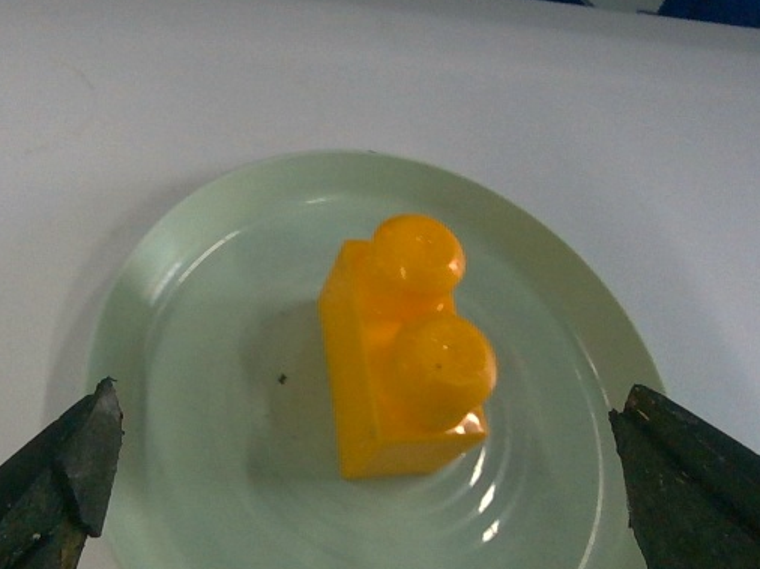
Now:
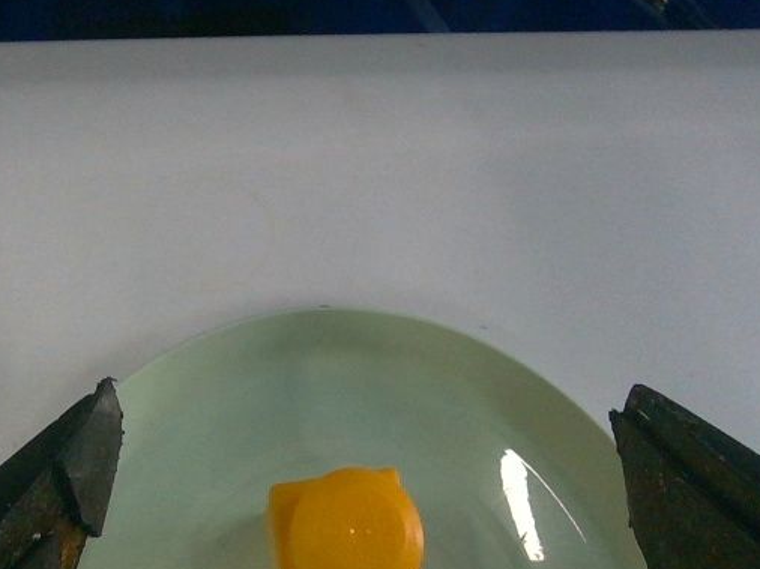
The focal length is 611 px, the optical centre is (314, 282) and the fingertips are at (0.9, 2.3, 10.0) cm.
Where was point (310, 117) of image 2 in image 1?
[350, 34]
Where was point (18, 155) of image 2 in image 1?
[108, 28]
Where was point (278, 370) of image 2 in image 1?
[328, 201]
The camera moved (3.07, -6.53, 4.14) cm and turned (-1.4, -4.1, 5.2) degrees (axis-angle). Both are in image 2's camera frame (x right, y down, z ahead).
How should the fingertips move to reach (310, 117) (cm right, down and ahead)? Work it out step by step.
Match in image 1: (350, 34)
Lens distortion: small
Corrected for the turn = (350, 34) rotated by (1.4, 4.1, -5.2) degrees = (371, 11)
Shift in y = 11 − 117 = -106 px
Pixels from centre = 11 − 282 = -271 px
Depth = (focal length × move down − pixels from centre × move ahead) ÷ shift = (611 × (-6.53) − (-271) × 4.14) ÷ (-106) = (-3989.83 − (-1121.94)) ÷ (-106) = -2867.89 ÷ (-106) = 27.1 cm
Right of the camera = (x − centre x) × depth ÷ focal length = (310 − 314) × 27.1 ÷ 611 = -0.2 cm
Down from the camera = (y − centre y) × depth ÷ focal length = (117 − 282) × 27.1 ÷ 611 = -7.3 cm
Offset = (right, down, depth) − fingertips = (-0.2, -7.3, 27.1) − (0.9, 2.3, 10.0) = (-1.1, -9.6, 17.1) cm
Between the fingers? no
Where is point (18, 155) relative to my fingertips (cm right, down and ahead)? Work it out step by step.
Match in image 1: (108, 28)
Lens distortion: small
Corrected for the turn = (108, 28) rotated by (1.4, 4.1, -5.2) degrees = (131, 34)
Shift in y = 34 − 155 = -121 px
Pixels from centre = 34 − 282 = -248 px
Depth = (focal length × move down − pixels from centre × move ahead) ÷ shift = (611 × (-6.53) − (-248) × 4.14) ÷ (-121) = (-3989.83 − (-1026.72)) ÷ (-121) = -2963.11 ÷ (-121) = 24.5 cm
Right of the camera = (x − centre x) × depth ÷ focal length = (18 − 314) × 24.5 ÷ 611 = -11.9 cm
Down from the camera = (y − centre y) × depth ÷ focal length = (155 − 282) × 24.5 ÷ 611 = -5.1 cm
Offset = (right, down, depth) − fingertips = (-11.9, -5.1, 24.5) − (0.9, 2.3, 10.0) = (-12.8, -7.4, 14.5) cm
Between the fingers? no
